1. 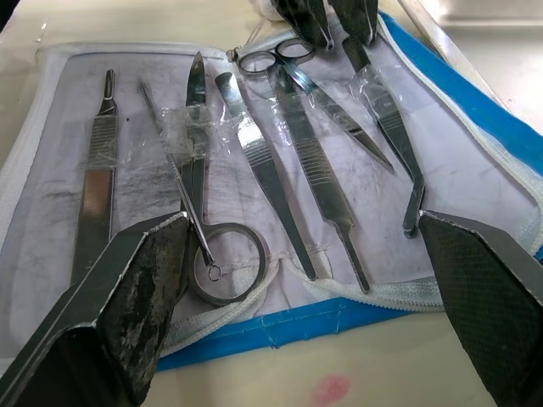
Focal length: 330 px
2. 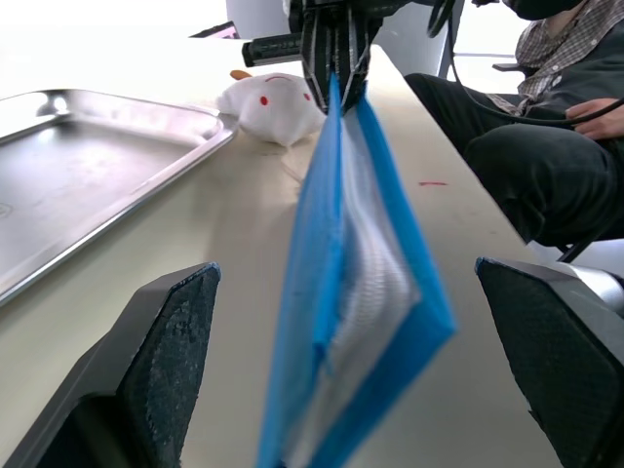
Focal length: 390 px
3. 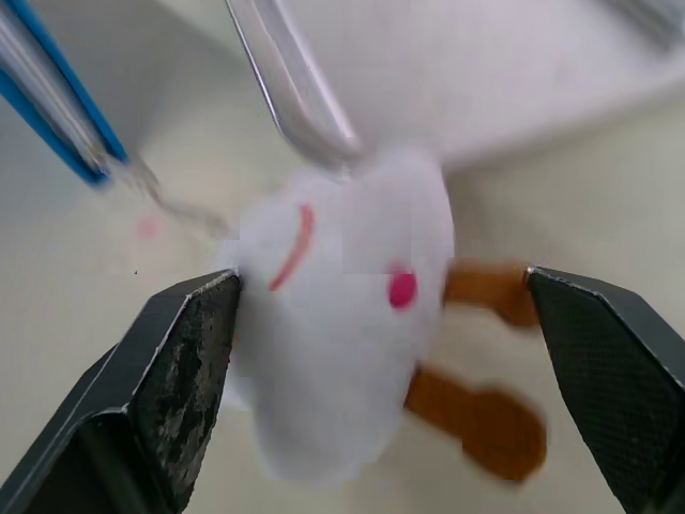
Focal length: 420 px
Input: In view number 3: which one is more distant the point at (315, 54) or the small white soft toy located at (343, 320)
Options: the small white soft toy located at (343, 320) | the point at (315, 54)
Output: the point at (315, 54)
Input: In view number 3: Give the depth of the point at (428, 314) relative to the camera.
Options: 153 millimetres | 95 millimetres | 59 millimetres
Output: 95 millimetres
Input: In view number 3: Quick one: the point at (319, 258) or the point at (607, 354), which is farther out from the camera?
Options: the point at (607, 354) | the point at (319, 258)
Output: the point at (319, 258)
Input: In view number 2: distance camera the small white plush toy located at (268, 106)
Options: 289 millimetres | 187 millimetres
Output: 289 millimetres
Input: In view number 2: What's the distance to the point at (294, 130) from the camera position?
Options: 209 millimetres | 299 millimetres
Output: 299 millimetres
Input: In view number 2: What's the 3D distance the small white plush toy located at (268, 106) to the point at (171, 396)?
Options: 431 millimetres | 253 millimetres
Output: 253 millimetres
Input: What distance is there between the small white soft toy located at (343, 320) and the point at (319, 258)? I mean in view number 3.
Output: 15 millimetres
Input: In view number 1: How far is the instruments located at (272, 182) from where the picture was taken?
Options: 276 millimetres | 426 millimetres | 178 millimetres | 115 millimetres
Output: 115 millimetres
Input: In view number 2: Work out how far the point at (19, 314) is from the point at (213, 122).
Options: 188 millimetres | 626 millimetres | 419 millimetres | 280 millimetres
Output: 188 millimetres
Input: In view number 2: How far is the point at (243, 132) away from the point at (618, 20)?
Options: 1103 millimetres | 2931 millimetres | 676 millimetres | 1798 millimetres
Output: 1103 millimetres
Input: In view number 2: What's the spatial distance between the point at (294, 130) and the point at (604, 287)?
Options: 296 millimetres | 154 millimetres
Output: 296 millimetres
